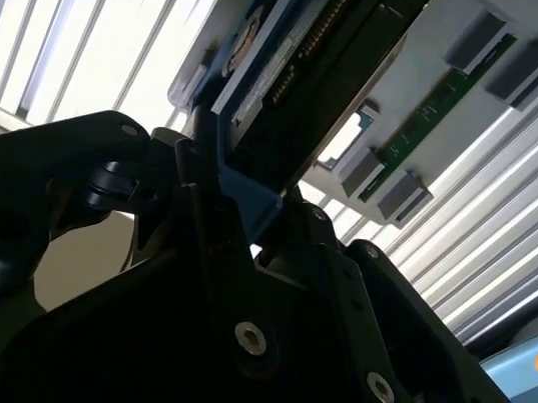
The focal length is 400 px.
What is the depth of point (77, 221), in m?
0.10
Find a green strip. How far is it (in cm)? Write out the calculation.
Location: (457, 83)
Endpoints: (421, 103), (440, 120)
Span in pixels = sqrt((440 - 421)^2 + (120 - 103)^2) = 25 px
Actual span: about 1.7 cm
Distance = focal length * actual span / span in pixels = 400 * 1.7 / 25 = 27.2 cm
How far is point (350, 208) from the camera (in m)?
0.32
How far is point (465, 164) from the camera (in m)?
0.30
